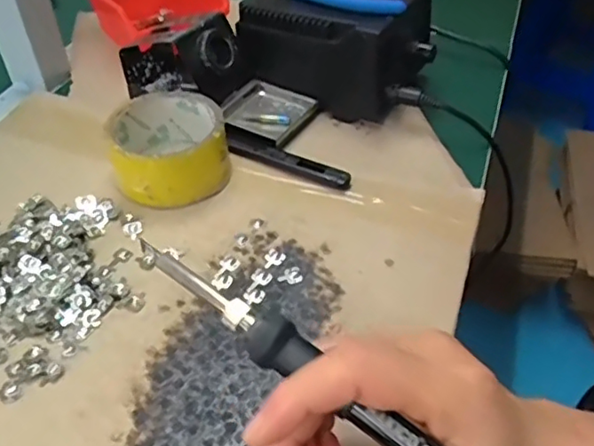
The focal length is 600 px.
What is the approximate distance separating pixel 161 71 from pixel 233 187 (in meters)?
0.178

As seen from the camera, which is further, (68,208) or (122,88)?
(122,88)

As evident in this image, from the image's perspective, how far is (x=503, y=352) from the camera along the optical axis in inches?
51.80

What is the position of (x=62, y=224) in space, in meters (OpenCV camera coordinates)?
(-0.165, 0.001, 0.420)

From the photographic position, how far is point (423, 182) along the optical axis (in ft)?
1.497

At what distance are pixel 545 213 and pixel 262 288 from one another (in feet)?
3.431

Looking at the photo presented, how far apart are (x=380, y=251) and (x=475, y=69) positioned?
28.6 cm

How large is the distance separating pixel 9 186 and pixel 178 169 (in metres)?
0.143

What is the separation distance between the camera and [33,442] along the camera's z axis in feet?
1.032

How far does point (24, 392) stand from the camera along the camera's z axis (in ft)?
1.103

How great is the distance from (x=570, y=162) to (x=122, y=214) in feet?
3.999

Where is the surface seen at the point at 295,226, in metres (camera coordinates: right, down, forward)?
(-0.001, 0.003, 0.426)

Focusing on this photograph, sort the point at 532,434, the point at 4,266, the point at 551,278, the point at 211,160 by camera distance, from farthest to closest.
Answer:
the point at 551,278, the point at 211,160, the point at 4,266, the point at 532,434

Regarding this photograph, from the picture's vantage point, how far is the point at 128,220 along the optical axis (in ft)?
1.420

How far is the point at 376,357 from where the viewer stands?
8.71 inches

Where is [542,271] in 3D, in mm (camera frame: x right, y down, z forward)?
(490, 96, 1188)

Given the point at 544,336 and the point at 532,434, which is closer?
the point at 532,434

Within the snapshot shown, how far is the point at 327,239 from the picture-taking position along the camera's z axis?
0.418 m

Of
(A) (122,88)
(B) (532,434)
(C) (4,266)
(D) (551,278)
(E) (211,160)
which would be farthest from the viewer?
(D) (551,278)

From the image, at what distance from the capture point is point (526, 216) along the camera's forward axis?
3.924 ft

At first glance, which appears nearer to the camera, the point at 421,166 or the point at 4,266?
the point at 4,266

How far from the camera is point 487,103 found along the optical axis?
0.610 m

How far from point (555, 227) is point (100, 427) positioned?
1.150 meters
